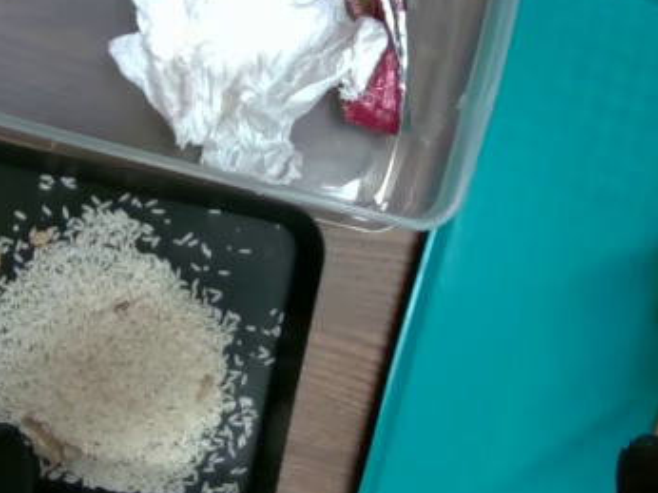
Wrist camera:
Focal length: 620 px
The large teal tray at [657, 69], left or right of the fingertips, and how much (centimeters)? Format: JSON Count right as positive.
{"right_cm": 21.7}
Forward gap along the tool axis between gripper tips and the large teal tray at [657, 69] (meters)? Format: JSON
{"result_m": 0.342}
